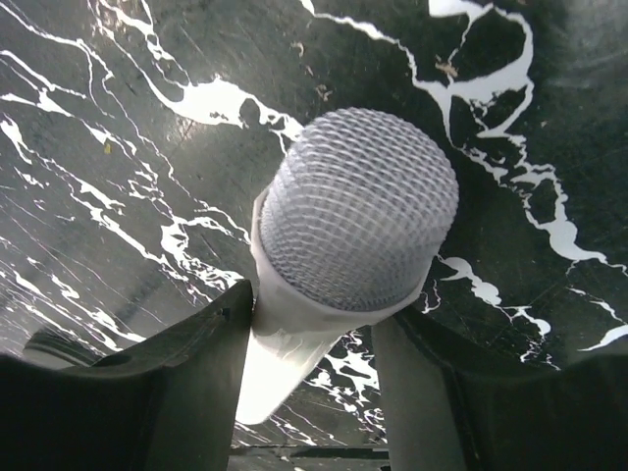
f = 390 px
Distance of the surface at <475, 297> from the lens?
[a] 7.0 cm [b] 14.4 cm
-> b
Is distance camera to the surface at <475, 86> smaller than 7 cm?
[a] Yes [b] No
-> b
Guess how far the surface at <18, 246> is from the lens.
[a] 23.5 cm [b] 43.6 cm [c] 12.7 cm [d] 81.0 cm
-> a
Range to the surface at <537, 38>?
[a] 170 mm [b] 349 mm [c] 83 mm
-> c
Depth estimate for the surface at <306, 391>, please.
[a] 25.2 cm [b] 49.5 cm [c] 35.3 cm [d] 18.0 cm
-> a
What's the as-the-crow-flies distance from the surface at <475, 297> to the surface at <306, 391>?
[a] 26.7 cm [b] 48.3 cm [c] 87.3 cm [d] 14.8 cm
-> d
